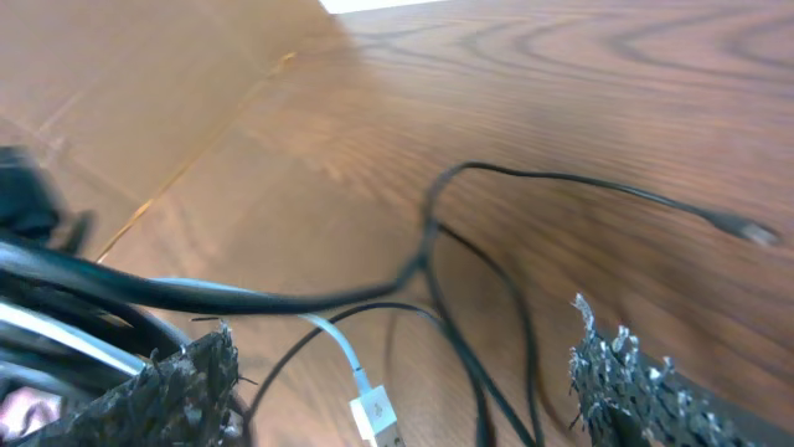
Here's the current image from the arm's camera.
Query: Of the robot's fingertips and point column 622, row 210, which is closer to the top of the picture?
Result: point column 622, row 210
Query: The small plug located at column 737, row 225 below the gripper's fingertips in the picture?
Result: no
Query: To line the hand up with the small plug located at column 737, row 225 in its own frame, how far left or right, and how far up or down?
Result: 0.203 meters to the right, then 0.029 meters down
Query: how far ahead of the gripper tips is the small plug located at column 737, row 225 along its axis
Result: ~0.144 meters
